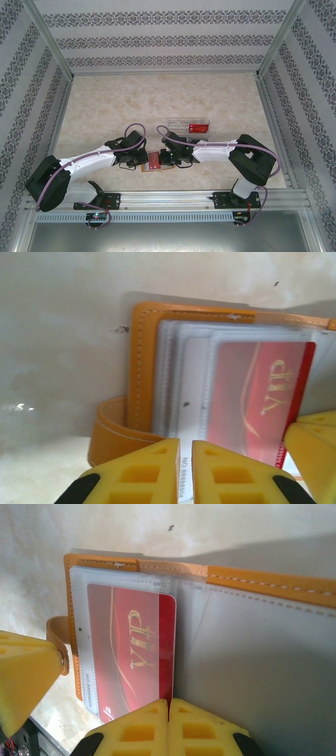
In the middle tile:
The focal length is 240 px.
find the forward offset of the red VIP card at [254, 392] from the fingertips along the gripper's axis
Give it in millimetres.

Roughly 26 millimetres

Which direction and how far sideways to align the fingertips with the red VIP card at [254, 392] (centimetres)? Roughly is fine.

3 centimetres to the right

